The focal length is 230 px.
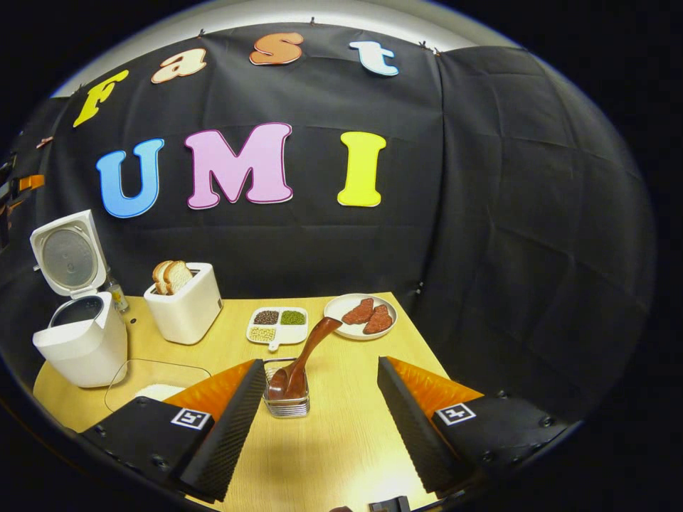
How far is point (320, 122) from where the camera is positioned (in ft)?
2.065

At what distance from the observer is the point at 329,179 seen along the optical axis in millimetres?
709

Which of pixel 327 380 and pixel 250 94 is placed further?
pixel 250 94

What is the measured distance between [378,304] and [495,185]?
607 millimetres

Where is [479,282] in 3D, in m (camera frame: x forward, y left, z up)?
(0.706, -0.498, -0.103)

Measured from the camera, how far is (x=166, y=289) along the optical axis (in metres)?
0.414

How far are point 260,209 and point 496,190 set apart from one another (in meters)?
0.803

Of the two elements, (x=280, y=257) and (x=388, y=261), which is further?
(x=388, y=261)

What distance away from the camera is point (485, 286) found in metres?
0.684

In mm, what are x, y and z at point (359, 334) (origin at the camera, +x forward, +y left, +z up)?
(538, -49, -220)

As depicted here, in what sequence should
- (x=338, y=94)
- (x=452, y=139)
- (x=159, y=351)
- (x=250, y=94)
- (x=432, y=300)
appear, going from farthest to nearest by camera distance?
1. (x=432, y=300)
2. (x=452, y=139)
3. (x=338, y=94)
4. (x=250, y=94)
5. (x=159, y=351)

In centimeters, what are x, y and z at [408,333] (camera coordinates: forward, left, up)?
(54.9, -17.9, -22.5)

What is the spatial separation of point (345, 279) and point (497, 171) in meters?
0.733

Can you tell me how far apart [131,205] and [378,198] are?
35.35 inches

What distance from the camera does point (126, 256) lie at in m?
0.592

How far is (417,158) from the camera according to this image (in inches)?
29.64

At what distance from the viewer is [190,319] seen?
432 mm

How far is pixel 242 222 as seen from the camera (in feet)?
2.260

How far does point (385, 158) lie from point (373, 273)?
48.6cm

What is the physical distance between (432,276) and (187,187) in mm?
999

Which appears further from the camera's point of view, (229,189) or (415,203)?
(415,203)

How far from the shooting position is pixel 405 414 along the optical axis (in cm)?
7.9

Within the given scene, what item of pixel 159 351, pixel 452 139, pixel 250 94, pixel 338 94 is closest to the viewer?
pixel 159 351
